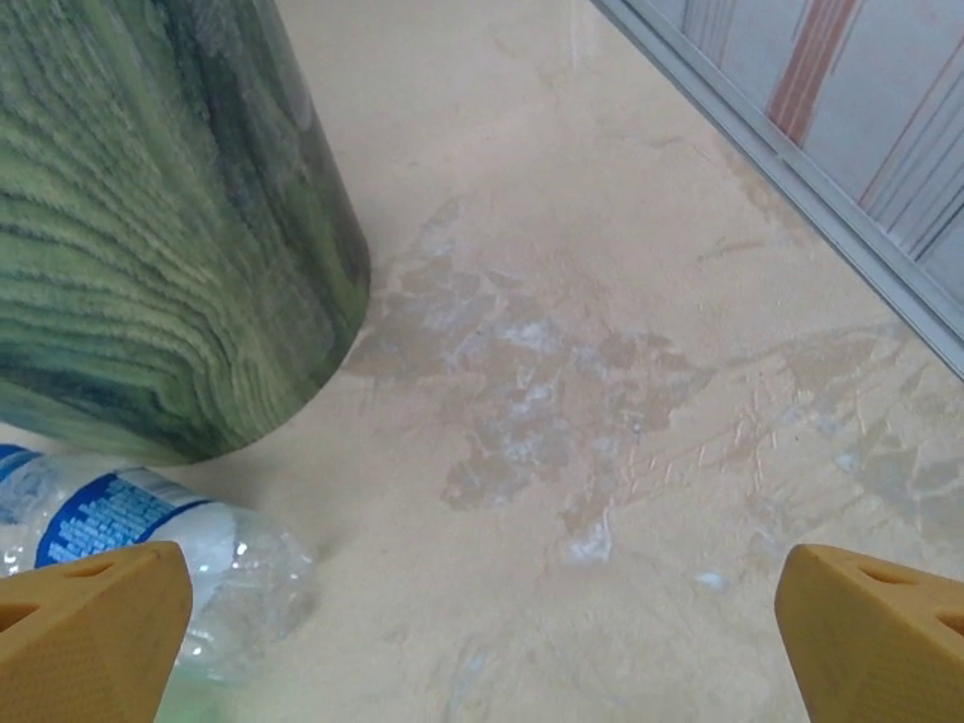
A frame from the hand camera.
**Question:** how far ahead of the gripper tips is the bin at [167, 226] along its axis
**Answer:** 10.1 cm

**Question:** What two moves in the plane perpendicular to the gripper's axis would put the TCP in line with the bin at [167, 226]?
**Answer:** Left by 9.2 cm, up by 2.9 cm

